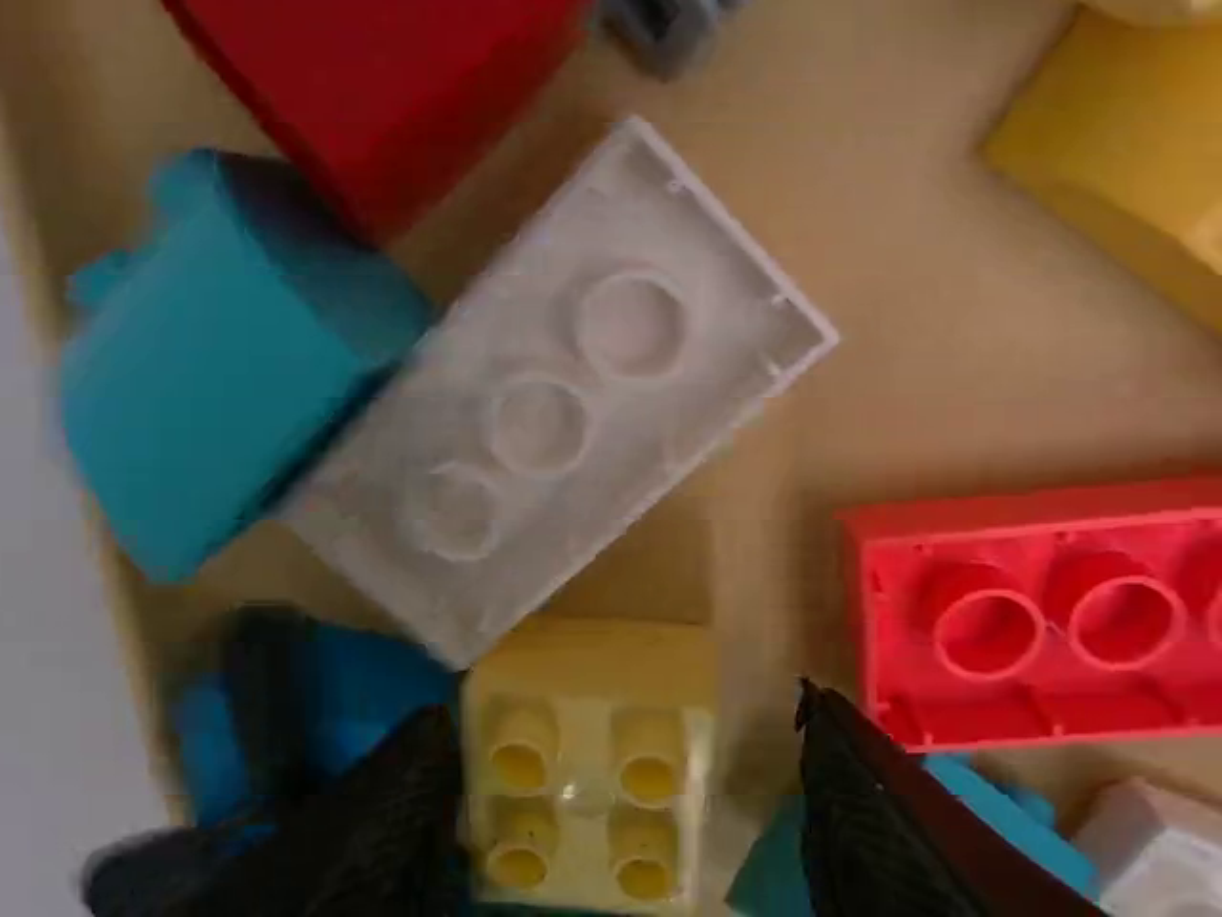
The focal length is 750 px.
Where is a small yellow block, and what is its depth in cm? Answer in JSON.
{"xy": [589, 742], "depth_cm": 8.7}
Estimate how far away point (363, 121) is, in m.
0.065
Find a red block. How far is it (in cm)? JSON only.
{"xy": [1051, 612], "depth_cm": 9.3}
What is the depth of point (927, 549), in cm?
9.3
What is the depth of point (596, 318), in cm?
8.4
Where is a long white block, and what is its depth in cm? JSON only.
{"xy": [573, 392], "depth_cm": 8.6}
